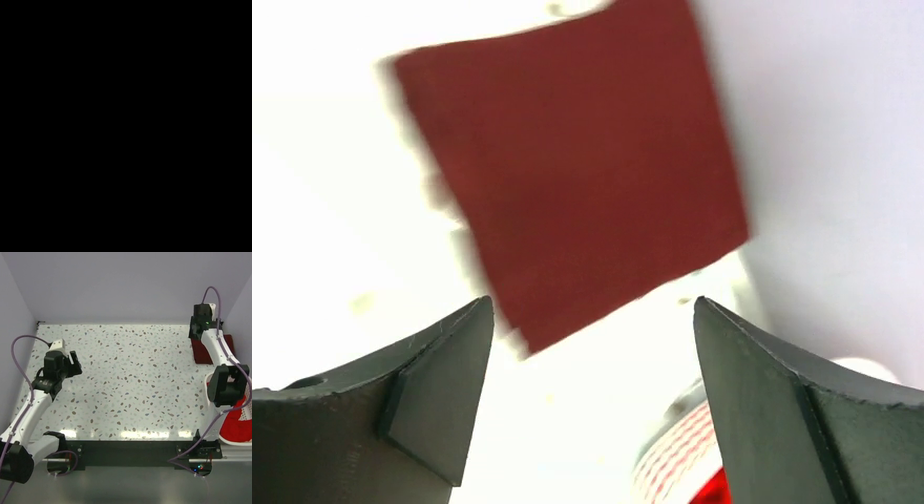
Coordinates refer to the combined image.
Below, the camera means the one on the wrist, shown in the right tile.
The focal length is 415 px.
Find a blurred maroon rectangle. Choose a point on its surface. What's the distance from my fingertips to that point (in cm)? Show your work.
Where the fingertips would meet: pixel (592, 308), depth ≈ 14.9 cm
Blurred maroon rectangle: pixel (578, 169), depth ≈ 30.5 cm
Forward = object depth − fingertip depth = 30.5 − 14.9 = 15.6 cm
Right of the fingertips ≈ -1.1 cm
Down from the fingertips ≈ -8.4 cm
Total distance = √(forward² + right² + down²) = √(15.6² + (-1.1)² + (-8.4)²) = 17.8 cm
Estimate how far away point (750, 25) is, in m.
0.304
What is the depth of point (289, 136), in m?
0.261
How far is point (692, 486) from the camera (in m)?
0.258
